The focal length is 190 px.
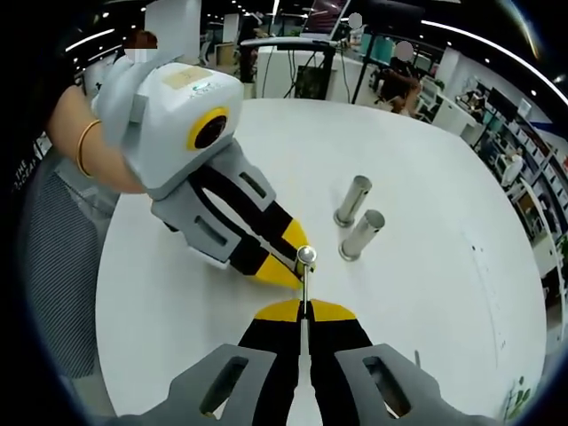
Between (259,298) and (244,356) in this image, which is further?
(259,298)

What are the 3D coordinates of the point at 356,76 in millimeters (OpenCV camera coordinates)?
(594, -1372, 1400)

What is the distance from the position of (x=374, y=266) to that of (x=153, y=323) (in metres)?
0.25

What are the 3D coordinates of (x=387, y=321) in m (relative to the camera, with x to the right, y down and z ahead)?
(0.095, 0.109, 0.156)

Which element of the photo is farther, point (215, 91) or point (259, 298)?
point (259, 298)

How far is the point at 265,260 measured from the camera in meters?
0.13

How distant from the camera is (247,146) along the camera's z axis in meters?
0.29

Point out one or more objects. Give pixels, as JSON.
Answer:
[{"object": "thin cotter pin", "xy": [303, 294]}]

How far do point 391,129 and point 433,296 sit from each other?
41.5cm

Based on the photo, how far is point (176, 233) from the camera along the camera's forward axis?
186mm

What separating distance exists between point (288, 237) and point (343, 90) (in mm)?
1992

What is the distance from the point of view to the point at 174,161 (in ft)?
0.25

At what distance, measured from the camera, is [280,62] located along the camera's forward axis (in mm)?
1338

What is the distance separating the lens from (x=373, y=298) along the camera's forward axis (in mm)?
170

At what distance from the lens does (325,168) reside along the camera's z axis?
0.28m

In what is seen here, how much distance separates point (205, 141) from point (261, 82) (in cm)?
196.6

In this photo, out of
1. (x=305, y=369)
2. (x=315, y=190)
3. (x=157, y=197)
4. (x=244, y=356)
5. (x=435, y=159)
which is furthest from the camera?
(x=435, y=159)

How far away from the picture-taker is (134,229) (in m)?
0.18
